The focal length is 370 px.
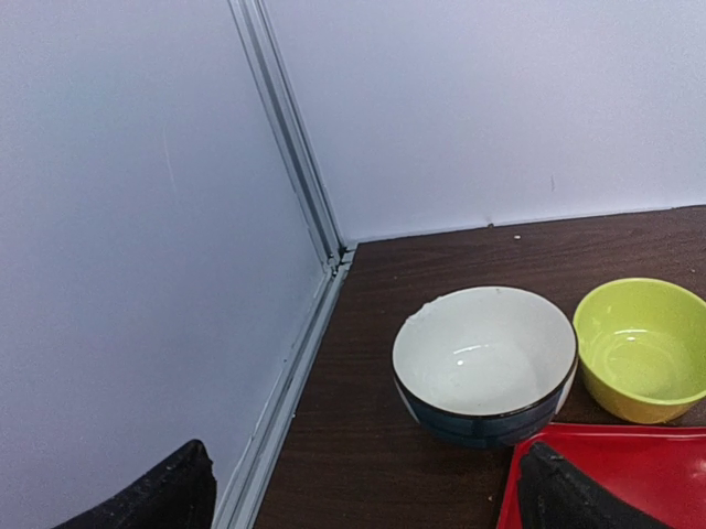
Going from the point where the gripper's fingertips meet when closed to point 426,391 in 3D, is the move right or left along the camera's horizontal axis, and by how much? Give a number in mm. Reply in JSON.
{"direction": "right", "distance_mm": 41}

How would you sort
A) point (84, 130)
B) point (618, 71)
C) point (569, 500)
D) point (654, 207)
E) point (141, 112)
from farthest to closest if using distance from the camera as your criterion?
1. point (654, 207)
2. point (618, 71)
3. point (141, 112)
4. point (84, 130)
5. point (569, 500)

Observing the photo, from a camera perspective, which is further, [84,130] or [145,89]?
[145,89]

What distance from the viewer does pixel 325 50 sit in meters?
0.399

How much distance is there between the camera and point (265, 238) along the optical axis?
15.15 inches

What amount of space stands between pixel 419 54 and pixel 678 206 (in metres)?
0.420

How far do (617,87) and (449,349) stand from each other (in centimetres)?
39.0

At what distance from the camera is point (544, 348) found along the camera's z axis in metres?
0.218

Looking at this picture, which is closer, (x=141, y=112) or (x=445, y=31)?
(x=141, y=112)

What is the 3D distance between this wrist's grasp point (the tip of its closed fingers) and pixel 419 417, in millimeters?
114

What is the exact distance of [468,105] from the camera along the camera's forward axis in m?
0.405

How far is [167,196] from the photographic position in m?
0.251

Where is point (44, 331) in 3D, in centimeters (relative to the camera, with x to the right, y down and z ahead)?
(-16.7, 2.9, 14.5)

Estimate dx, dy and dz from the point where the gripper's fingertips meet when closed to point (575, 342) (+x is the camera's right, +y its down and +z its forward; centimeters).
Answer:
(12.0, -1.5, 9.2)

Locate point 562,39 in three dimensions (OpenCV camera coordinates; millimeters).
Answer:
(234, -277, 331)

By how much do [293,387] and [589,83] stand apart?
1.549 ft

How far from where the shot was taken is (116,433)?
0.175 m

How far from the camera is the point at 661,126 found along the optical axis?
1.140ft

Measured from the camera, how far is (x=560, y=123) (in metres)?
0.388

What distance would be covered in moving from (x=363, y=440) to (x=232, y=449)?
0.113 m

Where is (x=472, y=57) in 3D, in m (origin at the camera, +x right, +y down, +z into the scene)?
(0.129, -0.255, 0.371)

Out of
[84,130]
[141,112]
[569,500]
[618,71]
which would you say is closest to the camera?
[569,500]

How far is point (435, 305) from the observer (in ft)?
0.817

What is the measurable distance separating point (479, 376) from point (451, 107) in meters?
0.323

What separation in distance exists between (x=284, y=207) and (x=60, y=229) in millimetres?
292

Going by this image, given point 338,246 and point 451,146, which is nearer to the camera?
point 451,146

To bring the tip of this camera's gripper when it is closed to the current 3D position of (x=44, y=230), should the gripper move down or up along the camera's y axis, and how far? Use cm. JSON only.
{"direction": "up", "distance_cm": 7.7}
